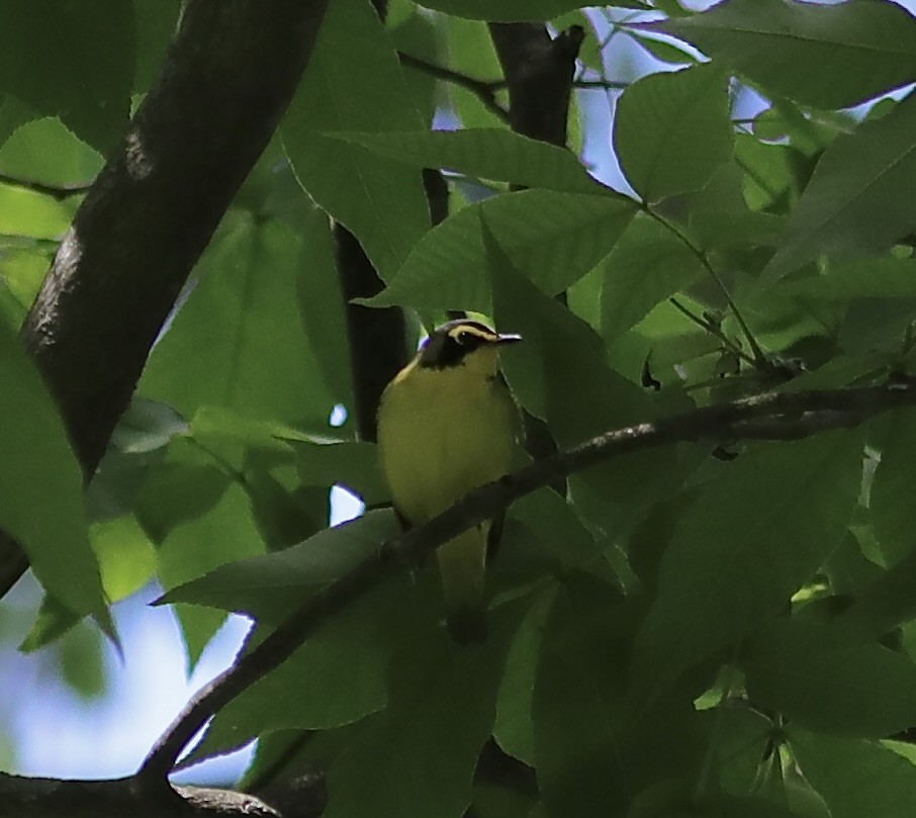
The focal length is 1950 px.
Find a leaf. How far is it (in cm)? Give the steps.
Position in the image: (576, 395)
Edge pixels: (485, 225), (640, 511)
Size in pixels = √((640 - 485)² + (511 - 225)²) = 325 px
Actual size ≈ 11.1 cm
Depth = focal length × actual size / size in pixels = 1950 × 11.1 / 325 = 66.6 cm
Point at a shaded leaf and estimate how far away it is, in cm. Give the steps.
Position in the image: (525, 241)
Edge pixels: (369, 301), (634, 208)
Size in pixels = √((634 - 369)² + (301 - 208)²) = 281 px
Actual size ≈ 10.1 cm
Depth = focal length × actual size / size in pixels = 1950 × 10.1 / 281 = 70.1 cm
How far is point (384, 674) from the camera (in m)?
0.676
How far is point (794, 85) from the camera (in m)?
0.606
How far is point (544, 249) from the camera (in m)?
0.702
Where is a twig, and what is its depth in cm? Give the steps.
Position in the image: (719, 283)
Edge pixels: (646, 202), (769, 368)
Size in pixels = √((769 - 646)² + (368 - 202)²) = 207 px
Actual size ≈ 8.0 cm
Depth = focal length × actual size / size in pixels = 1950 × 8.0 / 207 = 75.4 cm
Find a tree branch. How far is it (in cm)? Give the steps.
Position in the image: (515, 486)
Edge pixels: (145, 765), (909, 383)
Size in pixels = √((909 - 145)² + (765 - 383)²) = 854 px
Actual size ≈ 27.7 cm
Depth = focal length × actual size / size in pixels = 1950 × 27.7 / 854 = 63.2 cm
